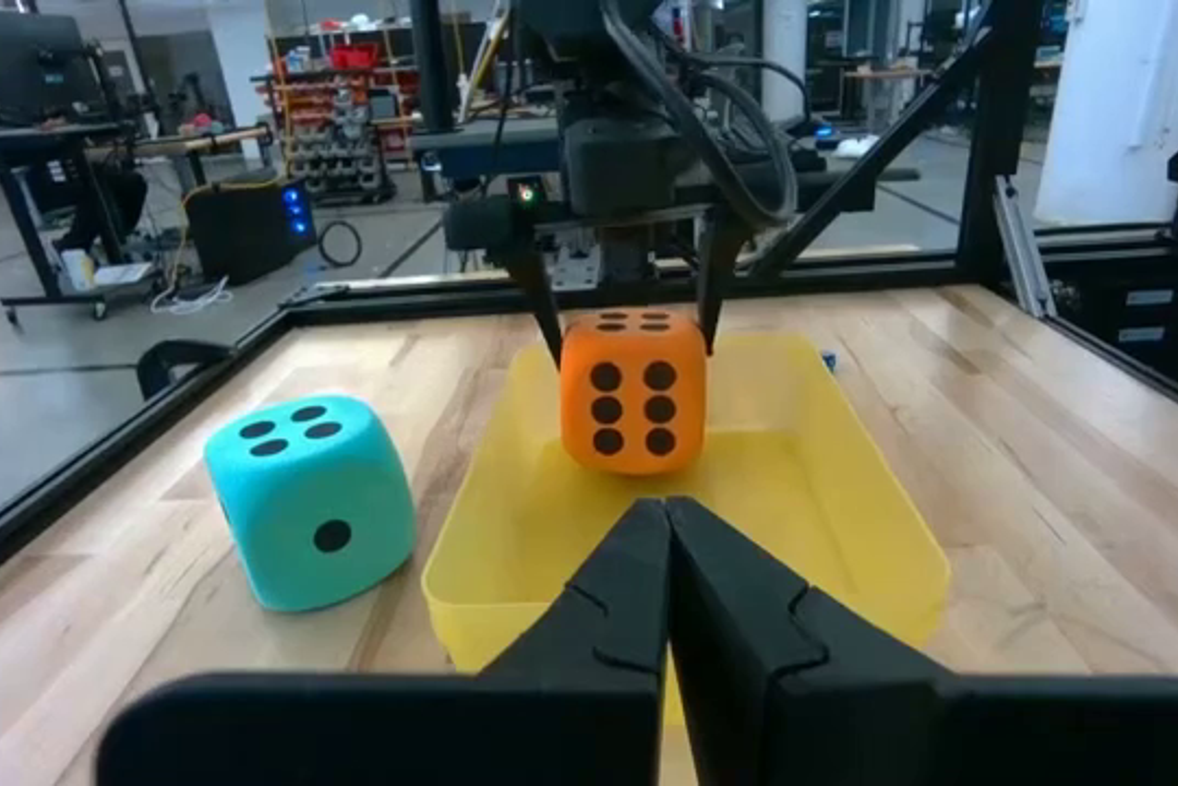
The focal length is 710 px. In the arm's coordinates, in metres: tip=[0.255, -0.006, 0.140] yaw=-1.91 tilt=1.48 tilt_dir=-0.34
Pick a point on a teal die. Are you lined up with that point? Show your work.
Teal die: at (306, 472)
Spot straight below the gripper: below the picture
Gap right in the picture ≈ -0.152 m
Gap up in the picture ≈ 0.185 m
Picture right, in the arm's axes = (cos(yaw), sin(yaw)) = (cos(-1.91), sin(-1.91)) = (-0.333, -0.943)
Picture up, in the arm's axes = (-sin(yaw), cos(yaw)) = (0.943, -0.333)
Move = gap right × picture right + gap up × picture up = -0.152 × (-0.333, -0.943) + 0.185 × (0.943, -0.333) = (0.225, 0.082) m
Goal = tip + move = (0.255, -0.006) + (0.225, 0.082) = (0.480, 0.076) m
Length of the move = √(0.225² + 0.082²) = 0.239 m
Lined up (within 0.02 m)? 0.239 ≥ 0.02, so no
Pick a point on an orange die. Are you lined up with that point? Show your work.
Orange die: at (631, 350)
Spot straight below the gripper: below the picture
Gap right in the picture ≈ 0.000 m
Gap up in the picture ≈ 0.265 m
Picture right, in the arm's axes = (cos(yaw), sin(yaw)) = (cos(-1.91), sin(-1.91)) = (-0.333, -0.943)
Picture up, in the arm's axes = (-sin(yaw), cos(yaw)) = (0.943, -0.333)
Move = gap right × picture right + gap up × picture up = 0.000 × (-0.333, -0.943) + 0.265 × (0.943, -0.333) = (0.250, -0.088) m
Goal = tip + move = (0.255, -0.006) + (0.250, -0.088) = (0.505, -0.094) m
Length of the move = √(0.250² + (-0.088)²) = 0.265 m
Lined up (within 0.02 m)? 0.265 ≥ 0.02, so no
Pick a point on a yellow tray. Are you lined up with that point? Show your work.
Yellow tray: at (792, 477)
Spot straight below the gripper: below the picture
Gap right in the picture ≈ 0.090 m
Gap up in the picture ≈ 0.269 m
Picture right, in the arm's axes = (cos(yaw), sin(yaw)) = (cos(-1.91), sin(-1.91)) = (-0.333, -0.943)
Picture up, in the arm's axes = (-sin(yaw), cos(yaw)) = (0.943, -0.333)
Move = gap right × picture right + gap up × picture up = 0.090 × (-0.333, -0.943) + 0.269 × (0.943, -0.333) = (0.224, -0.174) m
Goal = tip + move = (0.255, -0.006) + (0.224, -0.174) = (0.479, -0.180) m
Length of the move = √(0.224² + (-0.174)²) = 0.284 m
Lined up (within 0.02 m)? 0.284 ≥ 0.02, so no
